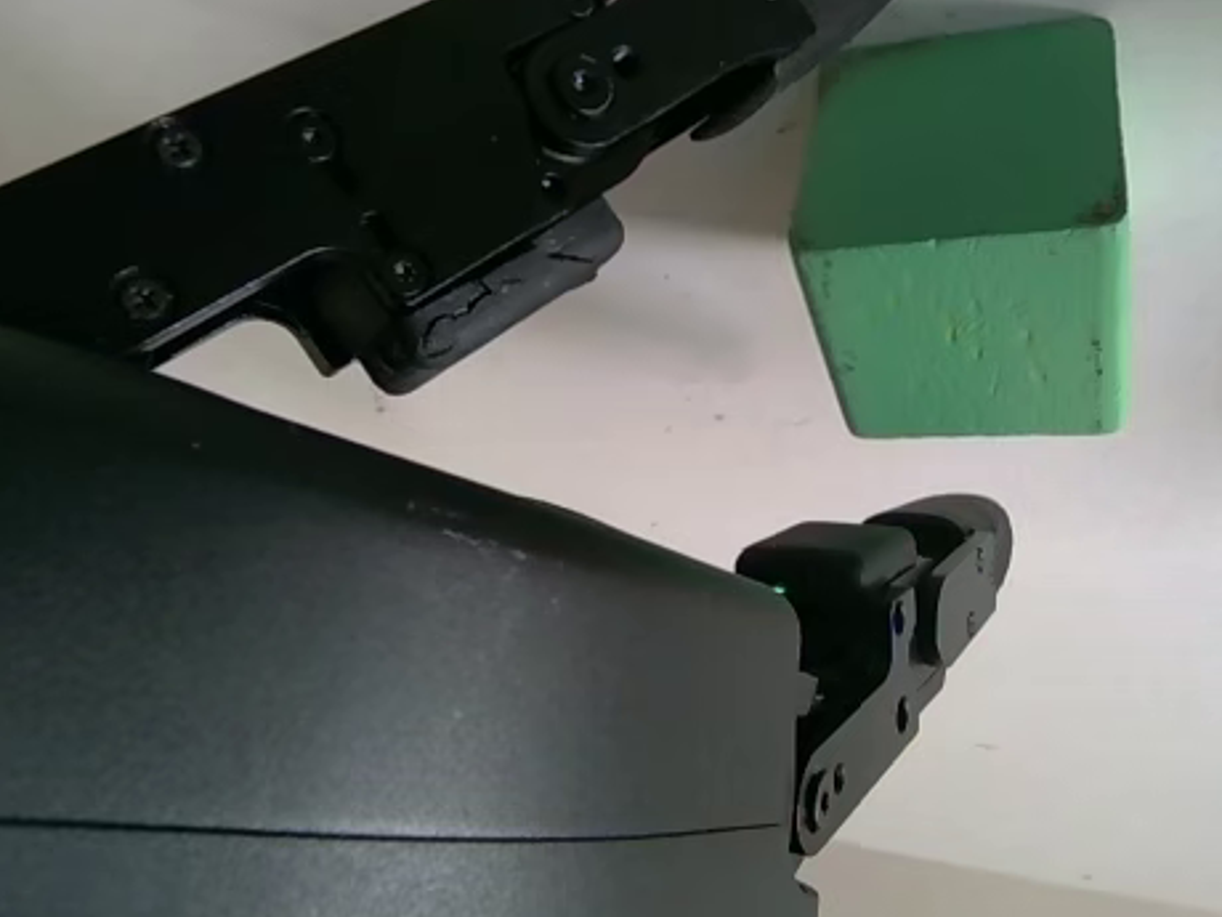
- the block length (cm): 7
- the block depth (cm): 15
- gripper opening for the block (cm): 5
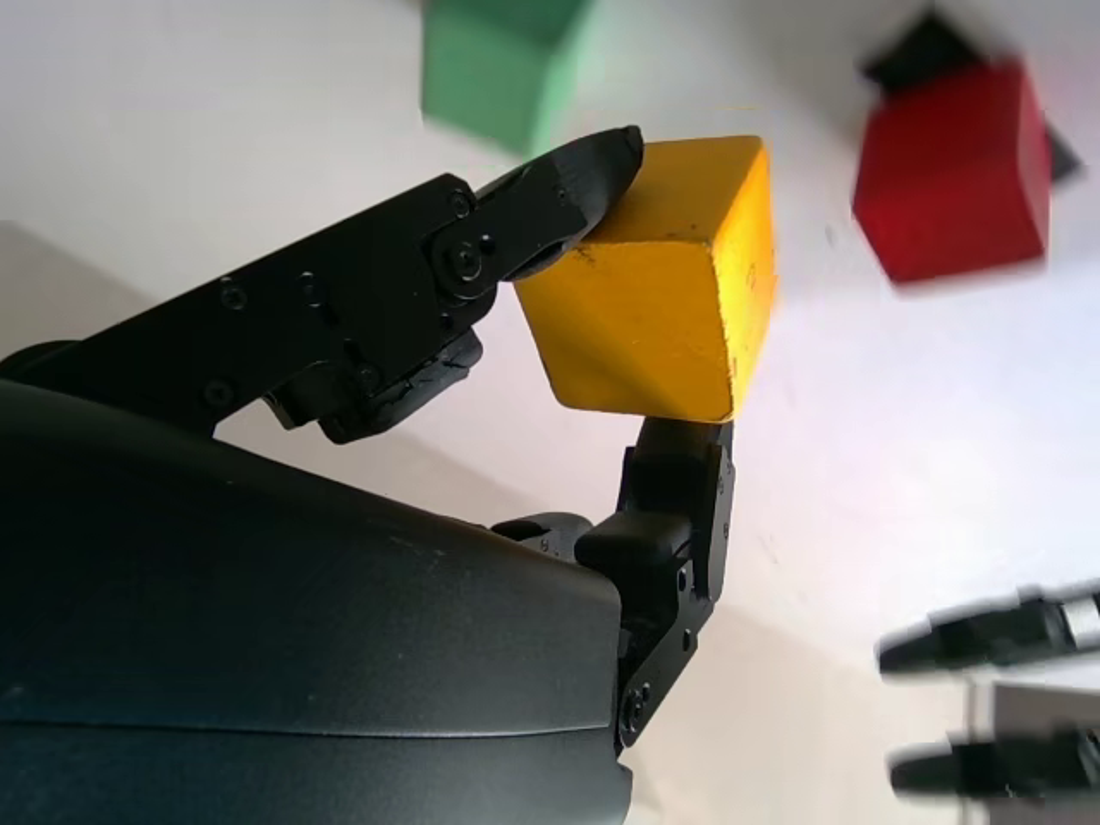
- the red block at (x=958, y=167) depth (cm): 20
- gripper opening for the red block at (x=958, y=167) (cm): 6
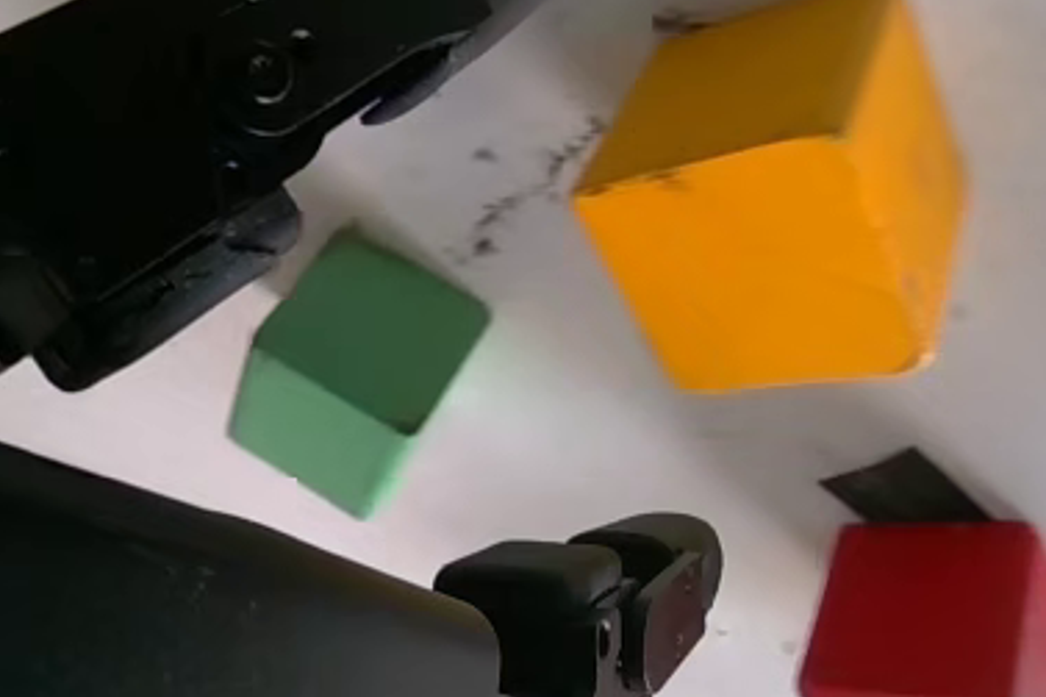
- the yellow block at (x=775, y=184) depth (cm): 16
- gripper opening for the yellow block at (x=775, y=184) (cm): 7
